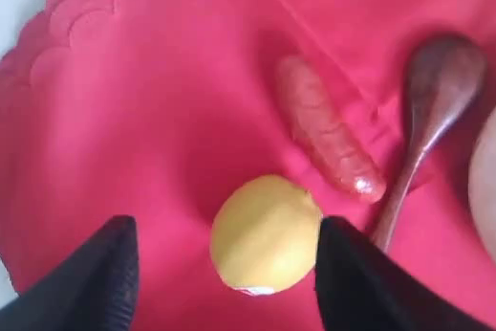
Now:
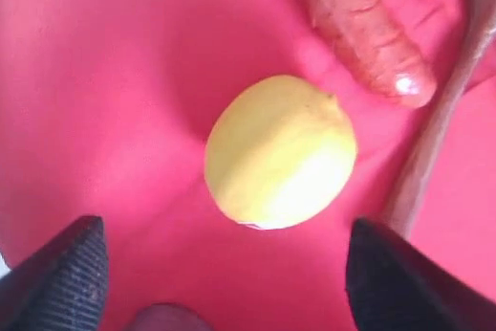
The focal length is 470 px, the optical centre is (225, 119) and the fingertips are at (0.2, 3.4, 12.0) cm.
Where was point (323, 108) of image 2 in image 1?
[300, 201]
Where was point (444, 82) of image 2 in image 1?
[392, 185]
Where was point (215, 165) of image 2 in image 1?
[219, 242]
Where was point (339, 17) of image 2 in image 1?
[312, 136]
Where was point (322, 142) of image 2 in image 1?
[299, 226]
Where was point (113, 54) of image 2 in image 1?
[140, 154]
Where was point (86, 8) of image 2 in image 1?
[123, 118]
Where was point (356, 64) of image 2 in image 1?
[325, 169]
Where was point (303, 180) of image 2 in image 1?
[284, 254]
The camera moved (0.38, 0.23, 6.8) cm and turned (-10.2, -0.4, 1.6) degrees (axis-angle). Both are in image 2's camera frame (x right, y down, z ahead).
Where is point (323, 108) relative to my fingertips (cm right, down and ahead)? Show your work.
Same point in image 1: (300, 201)
Lens distortion: small
Without the rotation = (300, 201) rotated by (10.2, 0.4, -1.6) degrees = (303, 114)
Shift in x = 303 - 323 = -20 px
Pixels from centre = 303 - 225 = 78 px
Depth = (focal length * move right - pixels from centre * move ahead) / shift = (470 * 0.38 - 78 * 6.8) / (-20) = (178.6 - 530.4) / (-20) = -351.8 / (-20) = 17.6 cm
Right of the camera = (x - centre x) * depth / focal length = (323 - 225) * 17.6 / 470 = 3.7 cm
Down from the camera = (y - centre y) * depth / focal length = (108 - 119) * 17.6 / 470 = -0.4 cm
Offset = (right, down, depth) - fingertips = (3.7, -0.4, 17.6) - (0.2, 3.4, 12.0) = (3.5, -3.8, 5.6) cm
If I closed now, would that point be between the fingertips? no
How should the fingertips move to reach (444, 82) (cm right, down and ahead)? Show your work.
Same point in image 1: (392, 185)
Lens distortion: small
Without the rotation = (392, 185) rotated by (10.2, 0.4, -1.6) degrees = (395, 96)
Shift in x = 395 - 444 = -49 px
Pixels from centre = 395 - 225 = 170 px
Depth = (focal length * move right - pixels from centre * move ahead) / shift = (470 * 0.38 - 170 * 6.8) / (-49) = (178.6 - 1156) / (-49) = -977.4 / (-49) = 19.9 cm
Right of the camera = (x - centre x) * depth / focal length = (444 - 225) * 19.9 / 470 = 9.3 cm
Down from the camera = (y - centre y) * depth / focal length = (82 - 119) * 19.9 / 470 = -1.6 cm
Offset = (right, down, depth) - fingertips = (9.3, -1.6, 19.9) - (0.2, 3.4, 12.0) = (9.1, -5.0, 7.9) cm
If I closed now, would that point be between the fingertips? no
